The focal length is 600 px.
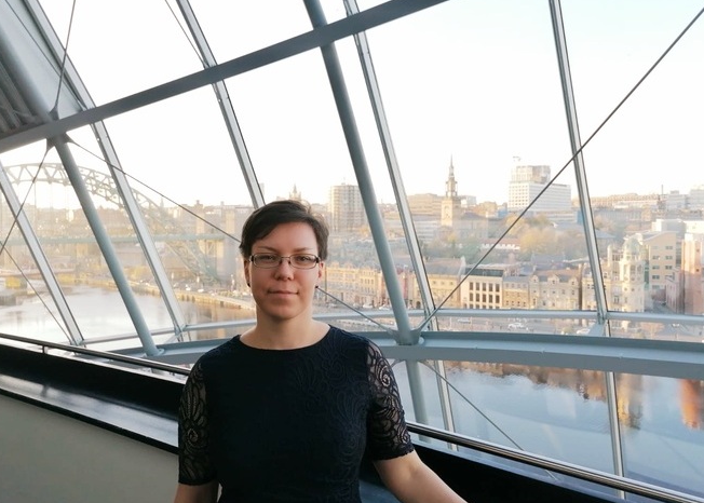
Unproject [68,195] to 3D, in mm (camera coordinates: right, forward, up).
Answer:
(-4235, 8868, 830)

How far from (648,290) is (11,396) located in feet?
17.6

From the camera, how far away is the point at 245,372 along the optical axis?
132cm

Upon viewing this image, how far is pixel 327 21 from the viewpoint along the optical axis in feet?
15.5

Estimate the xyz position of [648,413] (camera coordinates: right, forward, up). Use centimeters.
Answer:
(338, 682, -185)

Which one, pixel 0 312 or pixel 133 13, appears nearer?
pixel 133 13

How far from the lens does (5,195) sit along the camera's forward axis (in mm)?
9371

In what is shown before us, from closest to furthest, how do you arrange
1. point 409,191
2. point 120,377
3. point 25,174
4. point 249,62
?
1. point 120,377
2. point 249,62
3. point 409,191
4. point 25,174

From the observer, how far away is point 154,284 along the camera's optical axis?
880cm

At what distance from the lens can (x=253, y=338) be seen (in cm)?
136

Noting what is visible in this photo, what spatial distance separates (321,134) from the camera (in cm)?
655

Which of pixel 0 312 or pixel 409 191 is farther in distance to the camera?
pixel 0 312

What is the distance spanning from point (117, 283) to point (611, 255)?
615cm

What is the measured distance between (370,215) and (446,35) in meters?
1.82

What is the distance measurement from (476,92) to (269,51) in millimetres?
2027

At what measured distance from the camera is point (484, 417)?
7355mm

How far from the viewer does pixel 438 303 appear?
6733mm

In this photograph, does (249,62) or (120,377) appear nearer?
(120,377)

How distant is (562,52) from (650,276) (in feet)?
7.43

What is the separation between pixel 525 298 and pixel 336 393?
5.37 meters

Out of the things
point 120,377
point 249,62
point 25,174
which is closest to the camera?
point 120,377

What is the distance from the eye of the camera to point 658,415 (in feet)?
22.2

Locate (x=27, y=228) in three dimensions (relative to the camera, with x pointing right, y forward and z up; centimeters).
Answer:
(-521, 951, 37)
